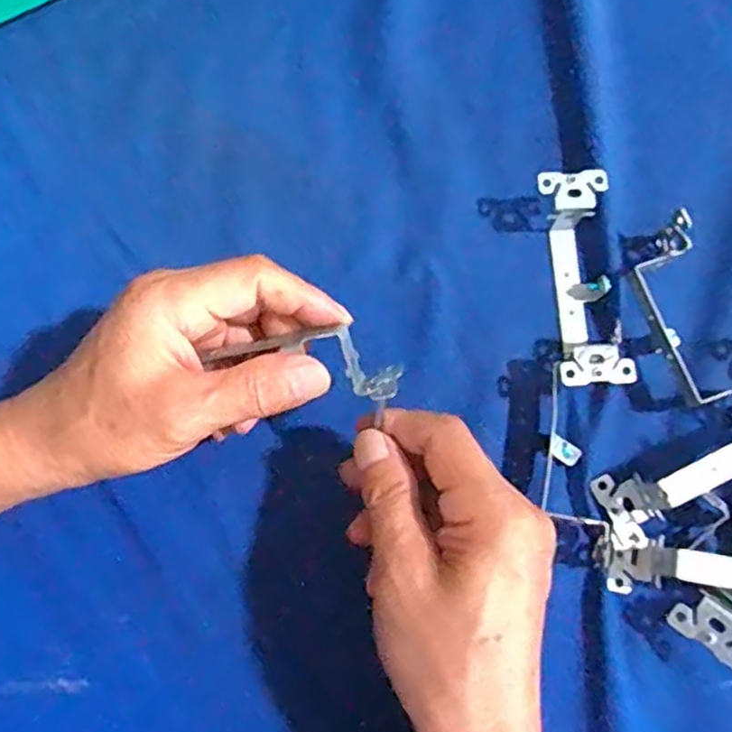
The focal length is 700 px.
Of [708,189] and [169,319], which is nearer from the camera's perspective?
[169,319]

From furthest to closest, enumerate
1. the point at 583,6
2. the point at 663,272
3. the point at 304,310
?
1. the point at 583,6
2. the point at 663,272
3. the point at 304,310

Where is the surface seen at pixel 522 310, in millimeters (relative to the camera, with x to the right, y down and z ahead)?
(79, -28, 355)

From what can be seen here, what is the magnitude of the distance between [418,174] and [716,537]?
0.228 m

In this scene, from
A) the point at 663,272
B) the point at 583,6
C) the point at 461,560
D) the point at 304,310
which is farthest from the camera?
the point at 583,6

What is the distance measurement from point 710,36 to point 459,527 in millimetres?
317

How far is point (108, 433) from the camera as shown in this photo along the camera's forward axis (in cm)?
26.9

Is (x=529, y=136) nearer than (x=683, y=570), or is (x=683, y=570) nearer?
(x=683, y=570)

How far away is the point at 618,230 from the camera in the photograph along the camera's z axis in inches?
14.02

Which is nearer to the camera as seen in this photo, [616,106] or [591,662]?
[591,662]

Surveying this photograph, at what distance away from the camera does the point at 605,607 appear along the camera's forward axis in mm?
319

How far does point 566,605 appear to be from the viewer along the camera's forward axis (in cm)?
32.4

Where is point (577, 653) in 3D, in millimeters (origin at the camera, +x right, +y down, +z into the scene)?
(96, 131, 319)

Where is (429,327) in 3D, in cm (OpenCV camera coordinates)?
(3.2, -2.0, 35.4)

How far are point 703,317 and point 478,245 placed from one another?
0.381ft

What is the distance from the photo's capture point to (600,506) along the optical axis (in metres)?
0.328

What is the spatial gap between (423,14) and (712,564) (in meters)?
0.319

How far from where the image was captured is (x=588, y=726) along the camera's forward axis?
0.999 feet

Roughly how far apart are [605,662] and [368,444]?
14.7 cm

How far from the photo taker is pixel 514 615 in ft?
0.810

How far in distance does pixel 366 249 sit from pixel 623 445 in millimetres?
159

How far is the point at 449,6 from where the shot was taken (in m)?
0.397

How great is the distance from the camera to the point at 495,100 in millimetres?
386
